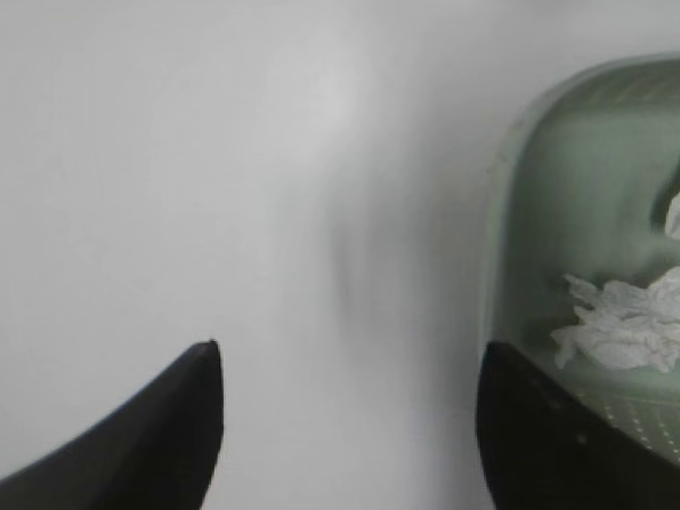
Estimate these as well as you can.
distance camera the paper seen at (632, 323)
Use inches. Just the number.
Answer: 9.8
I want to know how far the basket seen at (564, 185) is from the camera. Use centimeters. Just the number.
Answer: 23.6
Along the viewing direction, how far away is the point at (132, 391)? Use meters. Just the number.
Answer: 0.287
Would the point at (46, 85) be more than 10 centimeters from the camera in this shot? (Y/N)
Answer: Y
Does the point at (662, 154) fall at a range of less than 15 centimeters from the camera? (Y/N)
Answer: N
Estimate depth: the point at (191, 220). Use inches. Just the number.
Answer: 10.2
